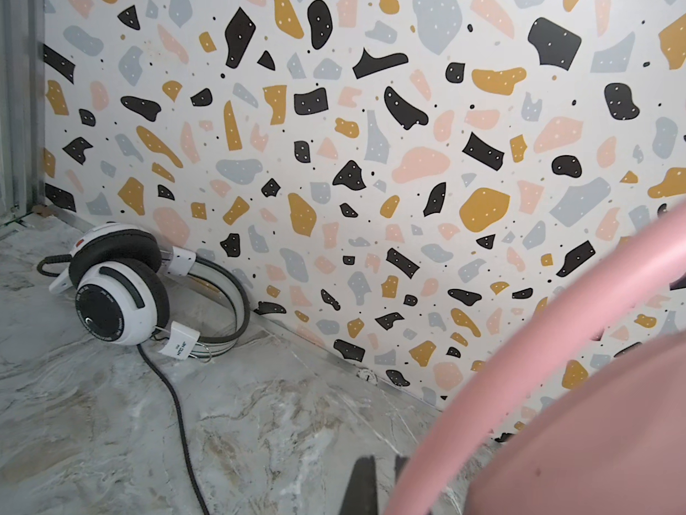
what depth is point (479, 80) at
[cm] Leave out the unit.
41.2
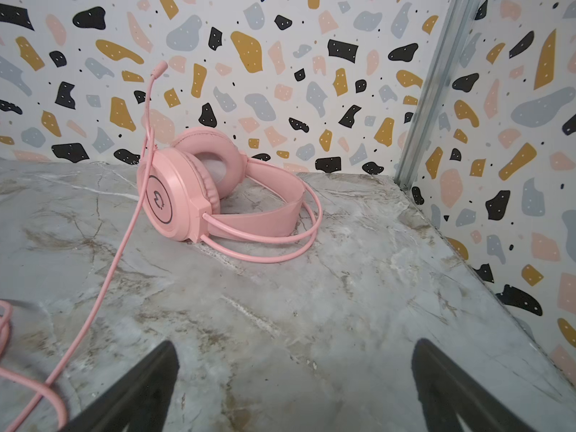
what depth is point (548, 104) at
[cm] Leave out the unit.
27.3
